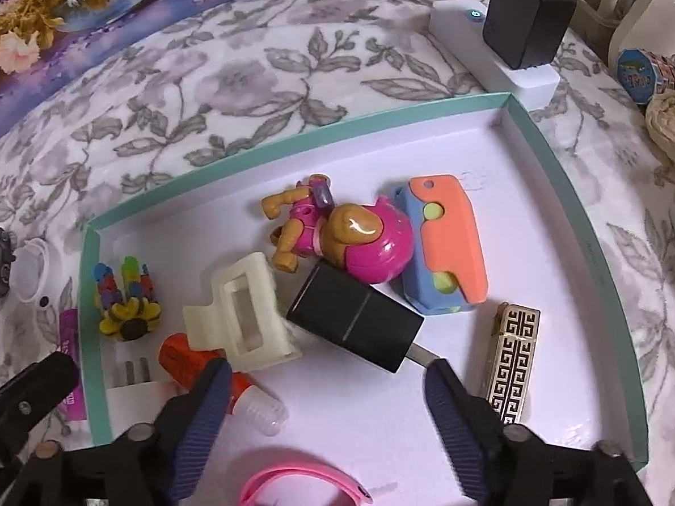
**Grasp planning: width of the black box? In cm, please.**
Side to side, the width of the black box is about 2.7 centimetres.

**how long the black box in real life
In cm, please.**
Measured end to end, the black box is approximately 5.1 centimetres.

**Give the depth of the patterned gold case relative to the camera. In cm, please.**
The depth of the patterned gold case is 14.2 centimetres.

